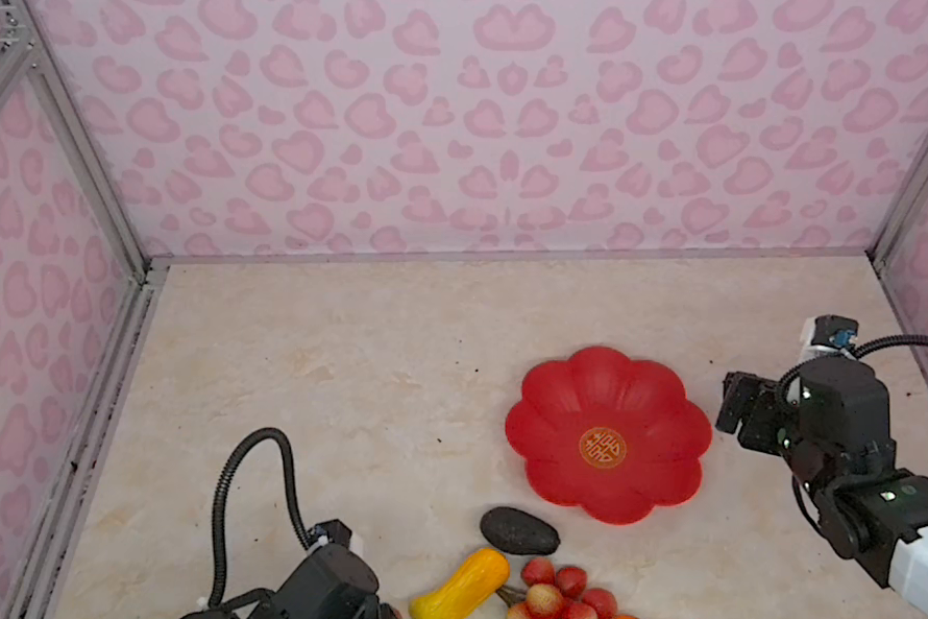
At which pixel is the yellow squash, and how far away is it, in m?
(437, 610), 0.841 m
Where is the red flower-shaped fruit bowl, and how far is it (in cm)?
(613, 437), 102.3 cm
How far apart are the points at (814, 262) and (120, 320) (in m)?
1.096
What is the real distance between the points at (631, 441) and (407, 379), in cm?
31.6
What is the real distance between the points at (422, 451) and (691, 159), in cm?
57.1
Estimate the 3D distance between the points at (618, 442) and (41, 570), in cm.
74.1
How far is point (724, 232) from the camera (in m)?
1.241
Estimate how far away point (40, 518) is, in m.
1.007
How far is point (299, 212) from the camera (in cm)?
120.3
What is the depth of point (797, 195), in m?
1.191
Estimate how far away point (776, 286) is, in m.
1.208
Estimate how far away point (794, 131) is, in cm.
110.4
